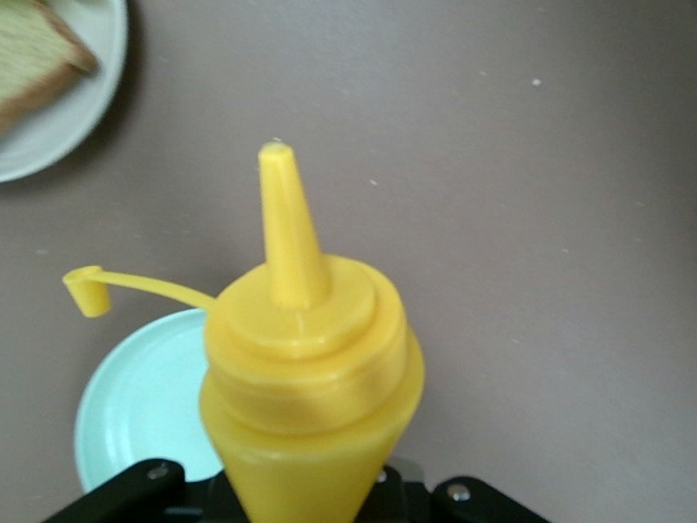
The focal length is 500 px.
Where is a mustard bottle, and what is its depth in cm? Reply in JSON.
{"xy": [315, 383], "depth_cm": 9.6}
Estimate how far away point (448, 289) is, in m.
0.343
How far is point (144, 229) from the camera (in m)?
0.333
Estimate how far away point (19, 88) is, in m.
0.295
